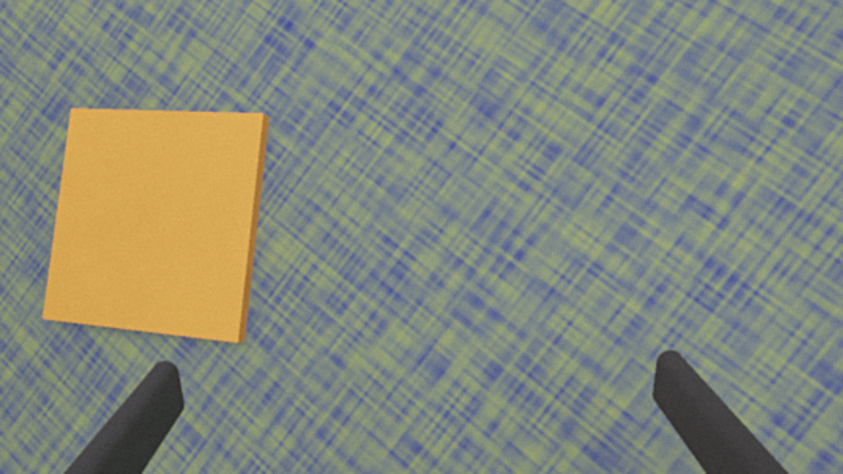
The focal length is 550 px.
Is the tile located on the left relative to the gripper in this image?
yes
To get the tool pointing straight at the spot at (412, 403), which way do I go and by how much? (in mm) Count right and down as positive.
-1, 54
If we only count the gripper's forward direction, how far is the spot at (412, 403) from the fingertips? (in mm)
72
Is the target, the spot at (719, 286), left or right of where the fingers are?
right
What planar nudge makes the fingers point straight at the spot at (63, 165)? (in mm) Count right and down as positive.
-142, -18
